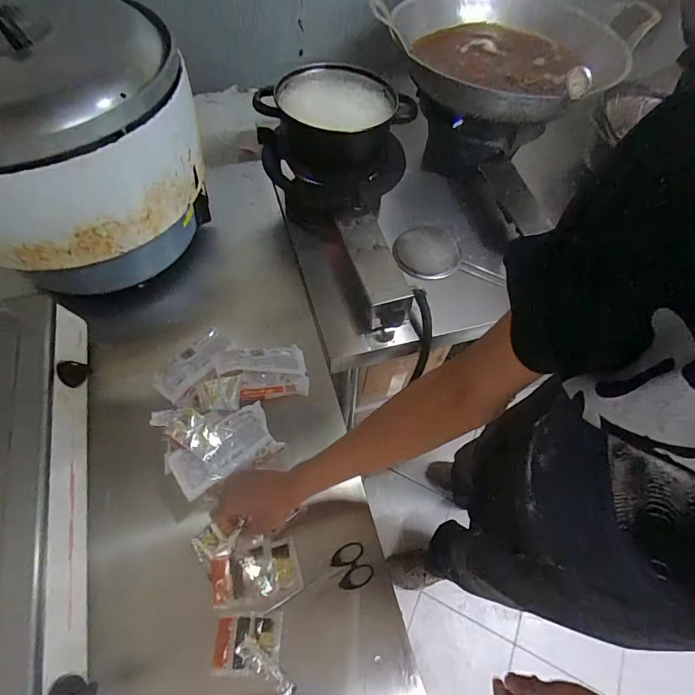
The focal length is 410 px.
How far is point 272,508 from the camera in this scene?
528mm

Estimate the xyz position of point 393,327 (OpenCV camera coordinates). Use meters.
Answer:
(0.092, -0.039, 0.800)

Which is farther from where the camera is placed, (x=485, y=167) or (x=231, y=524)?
(x=485, y=167)

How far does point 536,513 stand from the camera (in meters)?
0.533

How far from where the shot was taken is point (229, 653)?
528mm

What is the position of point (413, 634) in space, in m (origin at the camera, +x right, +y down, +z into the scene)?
(0.202, 0.881, 1.244)

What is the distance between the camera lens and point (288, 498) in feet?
1.710

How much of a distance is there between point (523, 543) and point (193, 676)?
50.7cm

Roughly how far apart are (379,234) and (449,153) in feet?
0.958

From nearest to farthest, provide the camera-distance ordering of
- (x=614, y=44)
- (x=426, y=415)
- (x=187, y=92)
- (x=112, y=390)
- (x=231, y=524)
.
(x=426, y=415) < (x=231, y=524) < (x=187, y=92) < (x=112, y=390) < (x=614, y=44)

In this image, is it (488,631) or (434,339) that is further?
(488,631)

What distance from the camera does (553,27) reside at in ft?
3.596

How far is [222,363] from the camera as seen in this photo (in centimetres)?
67.0

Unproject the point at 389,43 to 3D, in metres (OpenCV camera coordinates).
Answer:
(0.092, -0.673, 0.898)

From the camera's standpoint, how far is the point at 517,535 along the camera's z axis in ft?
1.853

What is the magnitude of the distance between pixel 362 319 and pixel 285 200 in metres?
0.353

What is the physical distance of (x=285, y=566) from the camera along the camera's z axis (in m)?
0.573

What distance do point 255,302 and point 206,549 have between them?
2.612 feet

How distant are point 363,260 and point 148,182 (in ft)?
1.265

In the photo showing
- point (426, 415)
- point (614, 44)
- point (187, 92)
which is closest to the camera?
point (426, 415)

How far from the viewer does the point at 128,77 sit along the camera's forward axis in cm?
61.3

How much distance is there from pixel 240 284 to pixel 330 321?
52.7cm

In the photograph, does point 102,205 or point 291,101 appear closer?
point 102,205
